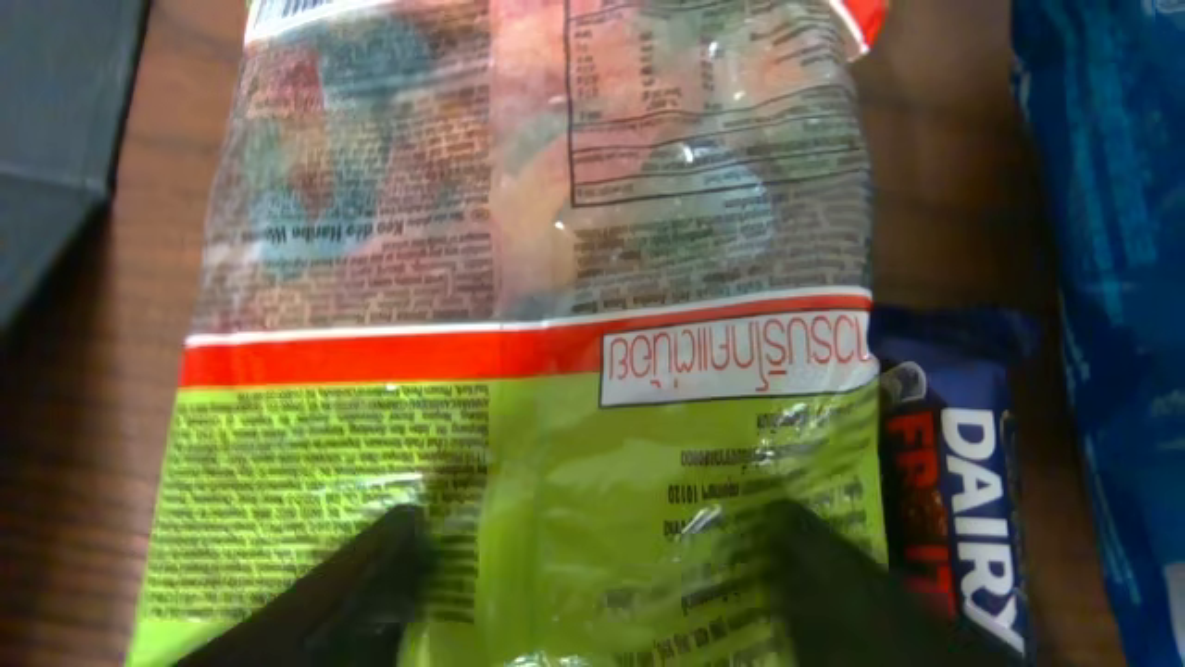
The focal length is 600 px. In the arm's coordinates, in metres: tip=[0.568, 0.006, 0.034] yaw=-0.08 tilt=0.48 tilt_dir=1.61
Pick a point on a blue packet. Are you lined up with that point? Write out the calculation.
Blue packet: pixel (1111, 278)
Spot straight below the gripper: (585, 551)
Gap right in the image ≈ 0.092 m
Gap up in the image ≈ 0.044 m
Image right, in the arm's axes = (cos(yaw), sin(yaw)) = (cos(-0.08), sin(-0.08)) = (0.997, -0.080)
Image up, in the arm's axes = (-sin(yaw), cos(yaw)) = (0.080, 0.997)
Move = gap right × image right + gap up × image up = 0.092 × (0.997, -0.080) + 0.044 × (0.080, 0.997) = (0.095, 0.037) m
Goal = tip + move = (0.568, 0.006) + (0.095, 0.037) = (0.663, 0.043) m
Distance to move = √(0.095² + 0.037²) = 0.102 m
Lined up (within 0.02 m)? 0.102 ≥ 0.02, so no
